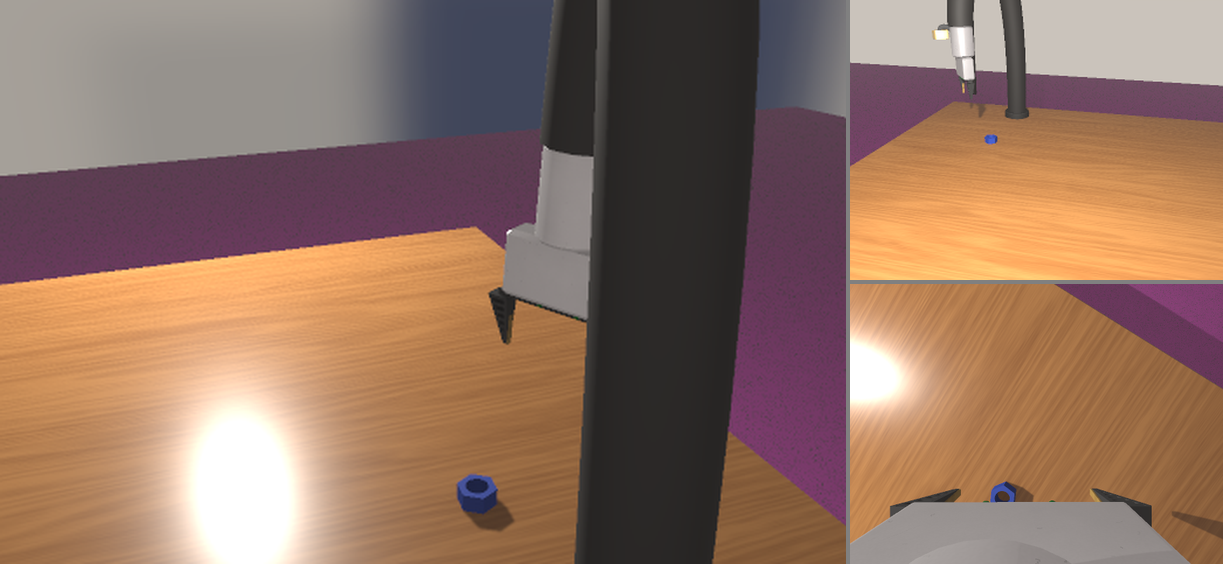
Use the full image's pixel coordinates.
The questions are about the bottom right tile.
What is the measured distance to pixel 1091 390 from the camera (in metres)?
0.281

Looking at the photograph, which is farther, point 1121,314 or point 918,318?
point 1121,314

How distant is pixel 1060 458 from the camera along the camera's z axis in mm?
288

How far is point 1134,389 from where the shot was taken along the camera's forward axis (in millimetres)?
278

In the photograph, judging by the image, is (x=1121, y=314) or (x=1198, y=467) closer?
(x=1198, y=467)

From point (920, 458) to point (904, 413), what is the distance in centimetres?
7.2

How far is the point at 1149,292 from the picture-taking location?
0.900 metres

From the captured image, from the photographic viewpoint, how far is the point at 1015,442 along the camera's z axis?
0.953 ft

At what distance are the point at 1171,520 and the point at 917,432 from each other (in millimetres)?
383

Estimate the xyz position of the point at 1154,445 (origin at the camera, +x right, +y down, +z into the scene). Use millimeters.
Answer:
(162, 30, 280)

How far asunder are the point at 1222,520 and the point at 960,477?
0.367 meters

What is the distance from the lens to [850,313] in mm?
296

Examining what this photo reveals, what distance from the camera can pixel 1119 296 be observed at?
2.981ft

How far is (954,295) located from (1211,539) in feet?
1.620

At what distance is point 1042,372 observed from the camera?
28.4cm

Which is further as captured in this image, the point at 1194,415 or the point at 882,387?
the point at 882,387

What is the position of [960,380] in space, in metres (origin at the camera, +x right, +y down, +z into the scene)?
(-0.109, -0.063, 0.291)
